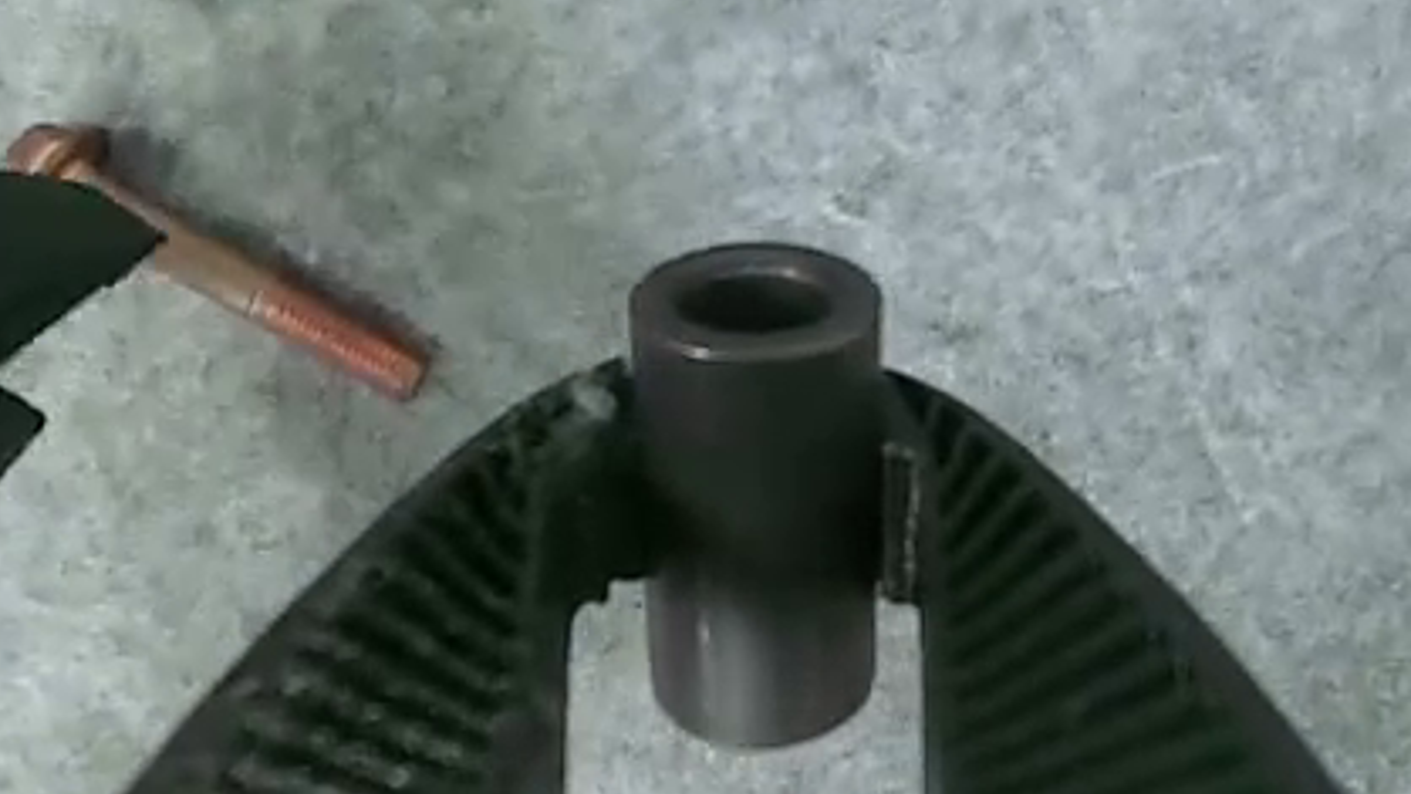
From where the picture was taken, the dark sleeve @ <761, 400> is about 12 cm away.
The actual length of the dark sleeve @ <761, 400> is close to 4 cm.
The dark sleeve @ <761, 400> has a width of 2 cm.
